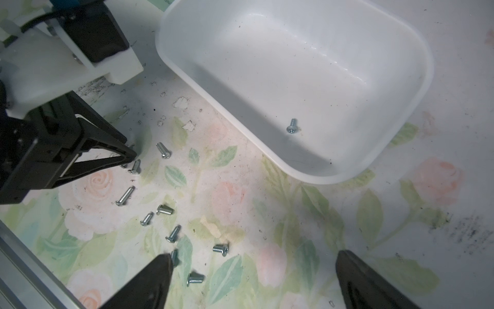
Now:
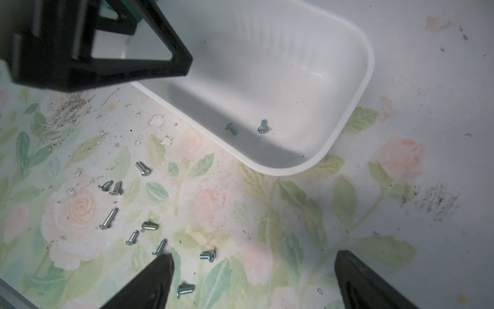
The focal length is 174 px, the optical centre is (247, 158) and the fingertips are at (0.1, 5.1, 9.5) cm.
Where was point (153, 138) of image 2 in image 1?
[176, 121]
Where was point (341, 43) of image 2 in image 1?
[394, 49]
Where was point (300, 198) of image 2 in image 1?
[323, 206]
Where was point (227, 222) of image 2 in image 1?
[243, 218]
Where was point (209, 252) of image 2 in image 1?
[222, 245]
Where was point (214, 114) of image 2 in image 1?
[241, 105]
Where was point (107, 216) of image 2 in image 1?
[124, 193]
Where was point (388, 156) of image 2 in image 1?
[423, 177]
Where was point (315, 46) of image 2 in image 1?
[361, 49]
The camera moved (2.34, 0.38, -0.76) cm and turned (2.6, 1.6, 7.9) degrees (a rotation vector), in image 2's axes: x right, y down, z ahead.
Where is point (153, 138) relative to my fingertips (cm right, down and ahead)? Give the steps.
In image 1: (176, 121)
Lens distortion: small
With the camera's turn undone = (176, 121) rotated by (-2.6, -1.6, -7.9) degrees = (167, 139)
Parallax in x = 167 - 153 = 14 px
Pixels from centre = 167 - 247 = -80 px
Depth = (focal length * move right - pixels from centre * move ahead) / parallax = (174 * 2.34 - (-80) * (-0.76)) / 14 = (407.16 - 60.8) / 14 = 346.36 / 14 = 24.7 cm
Right of the camera ≈ -13.4 cm
Down from the camera ≈ -2.7 cm
From the fingertips = (right, down, depth) - fingertips = (-13.4, -2.7, 24.7) - (0.1, 5.1, 9.5) = (-13.5, -7.8, 15.2) cm
If I closed now, would that point be between the fingertips? no
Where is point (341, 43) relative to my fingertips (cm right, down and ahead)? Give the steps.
In image 1: (394, 49)
Lens distortion: small
With the camera's turn undone = (394, 49) rotated by (-2.6, -1.6, -7.9) degrees = (367, 44)
Parallax in x = 367 - 341 = 26 px
Pixels from centre = 367 - 247 = 120 px
Depth = (focal length * move right - pixels from centre * move ahead) / parallax = (174 * 2.34 - 120 * (-0.76)) / 26 = (407.16 - (-91.2)) / 26 = 498.36 / 26 = 19.2 cm
Right of the camera ≈ 10.3 cm
Down from the camera ≈ -11.9 cm
From the fingertips = (right, down, depth) - fingertips = (10.3, -11.9, 19.2) - (0.1, 5.1, 9.5) = (10.2, -17.0, 9.7) cm
If I closed now, would that point be between the fingertips? no
